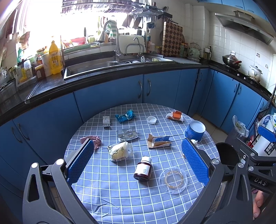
**The yellowish food bag seen at x=120, y=151 vs the small box seen at x=105, y=121: is the first one farther from the camera? (Y/N)**
N

**Depth to the torn carton seen at x=158, y=141, please.**
It's about 36.1 cm away.

**From where the camera stands, is point x=179, y=102 or the pink wrapper seen at x=97, y=141 closer?**
It's the pink wrapper seen at x=97, y=141.

**Determine whether the blister pack seen at x=127, y=133 is located at a distance greater than 30 cm from the camera. (Y/N)**
Y

